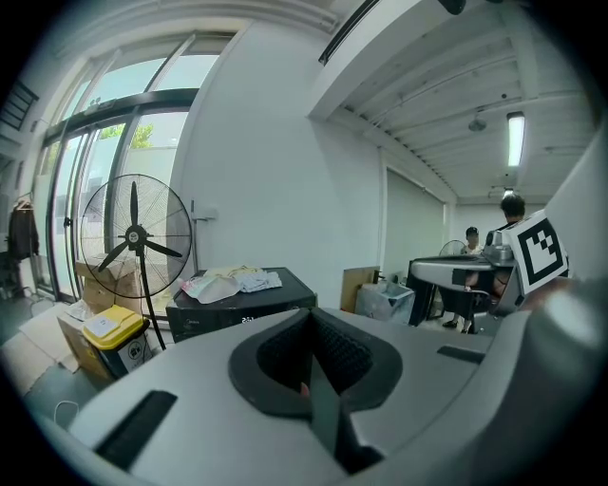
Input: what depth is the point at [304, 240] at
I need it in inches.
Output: 53.4in from the camera.
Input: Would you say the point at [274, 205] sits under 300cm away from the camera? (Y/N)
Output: Y
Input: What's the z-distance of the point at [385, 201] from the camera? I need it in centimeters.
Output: It's 184.9cm away.
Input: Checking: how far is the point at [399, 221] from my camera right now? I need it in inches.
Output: That's 90.4in.
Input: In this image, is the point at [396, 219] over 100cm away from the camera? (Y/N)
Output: Y
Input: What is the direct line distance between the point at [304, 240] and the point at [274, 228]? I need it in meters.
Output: Best guess: 0.315m.
